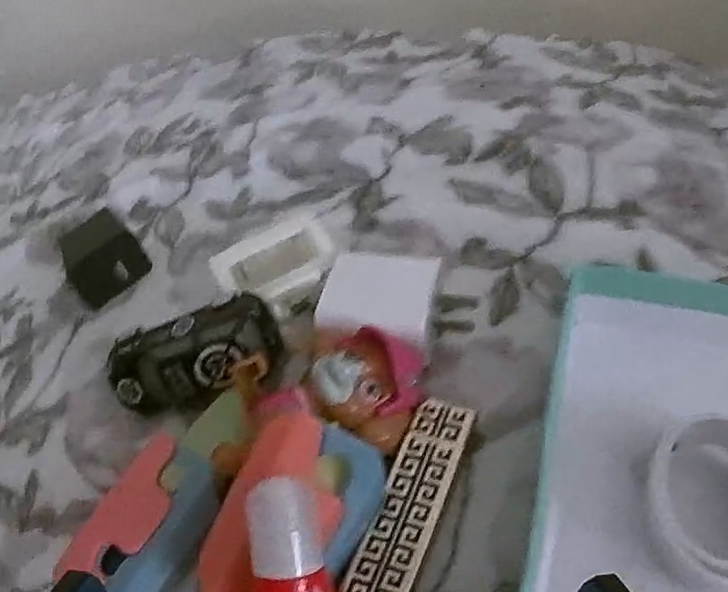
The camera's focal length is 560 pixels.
[request] Find the distance between the surface at (581,161) and the camera.
[reply] 0.273 m
[request] What's the distance to the surface at (666,8) from the camera position?
[reply] 0.382 m
[request] Could you figure out which of the surface at (324,480) and the surface at (303,135) is farther away?
[reply] the surface at (303,135)
[request] how far away is the surface at (604,172) from the camera in this shot
[reply] 0.268 m
[request] The surface at (19,58) is how far from the camera?
[reply] 0.637 m
[request] Could you estimate how far the surface at (227,137) is from the camera?
[reply] 0.371 m
